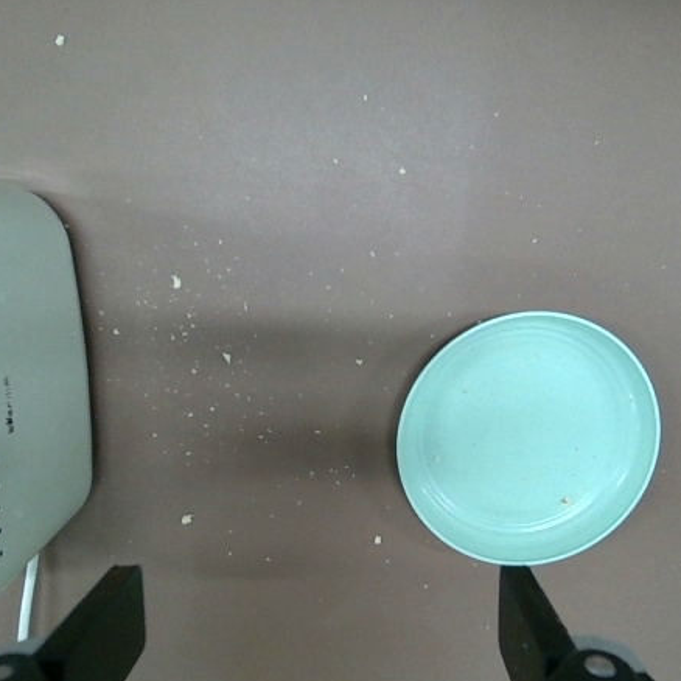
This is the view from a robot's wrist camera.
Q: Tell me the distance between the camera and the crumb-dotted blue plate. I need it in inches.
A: about 18 inches
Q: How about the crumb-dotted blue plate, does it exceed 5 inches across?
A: yes
